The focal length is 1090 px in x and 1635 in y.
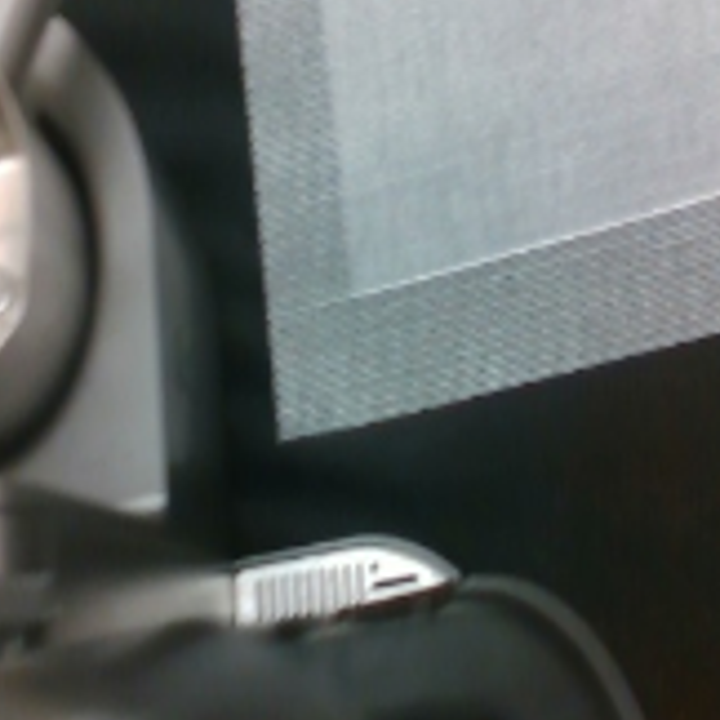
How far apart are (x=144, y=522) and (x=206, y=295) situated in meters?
0.144

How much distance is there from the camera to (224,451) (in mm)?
509

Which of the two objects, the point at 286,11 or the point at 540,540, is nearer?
the point at 540,540

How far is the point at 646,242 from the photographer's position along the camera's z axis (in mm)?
516

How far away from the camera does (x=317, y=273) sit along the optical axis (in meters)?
0.527

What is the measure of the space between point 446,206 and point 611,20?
99 mm

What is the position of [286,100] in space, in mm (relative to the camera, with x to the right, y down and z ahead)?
(-36, -85, 539)

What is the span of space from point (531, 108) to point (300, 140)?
0.370 feet

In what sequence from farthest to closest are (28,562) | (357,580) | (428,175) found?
(428,175) → (357,580) → (28,562)

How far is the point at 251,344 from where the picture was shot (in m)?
0.524

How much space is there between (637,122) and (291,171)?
16.7 cm

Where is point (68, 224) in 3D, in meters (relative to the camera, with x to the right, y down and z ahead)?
(-0.102, -0.032, 0.385)

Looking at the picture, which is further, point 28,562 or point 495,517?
point 495,517

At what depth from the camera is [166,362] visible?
40.5 cm

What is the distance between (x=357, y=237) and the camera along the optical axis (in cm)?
52.8

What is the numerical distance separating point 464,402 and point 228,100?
0.153 metres

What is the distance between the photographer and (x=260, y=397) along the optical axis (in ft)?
1.709

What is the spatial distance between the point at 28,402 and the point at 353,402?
177 millimetres

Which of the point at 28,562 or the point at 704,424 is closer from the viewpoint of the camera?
the point at 28,562

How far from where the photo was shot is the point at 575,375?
511mm

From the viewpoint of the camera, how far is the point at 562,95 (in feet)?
1.730

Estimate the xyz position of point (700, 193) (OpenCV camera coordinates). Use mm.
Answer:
(160, -52, 516)

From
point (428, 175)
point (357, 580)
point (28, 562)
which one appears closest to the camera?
point (28, 562)
